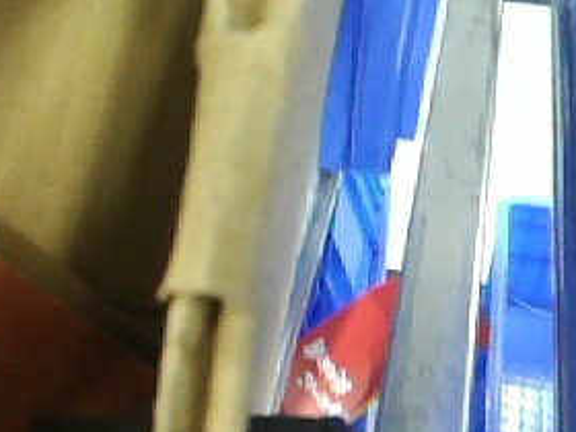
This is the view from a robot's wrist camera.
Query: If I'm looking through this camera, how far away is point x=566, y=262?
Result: 575mm
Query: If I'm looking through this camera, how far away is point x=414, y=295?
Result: 517mm
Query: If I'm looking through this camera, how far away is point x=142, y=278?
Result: 280mm
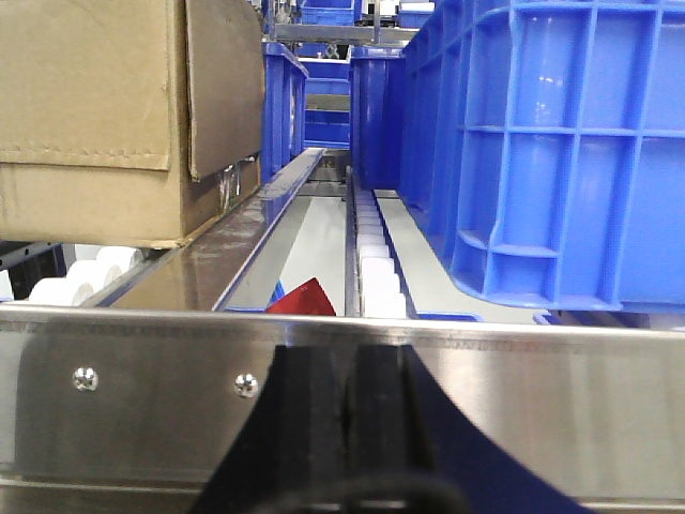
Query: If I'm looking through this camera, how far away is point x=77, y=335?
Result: 195mm
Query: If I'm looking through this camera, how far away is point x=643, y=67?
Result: 223mm
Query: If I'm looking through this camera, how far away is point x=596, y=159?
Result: 236mm
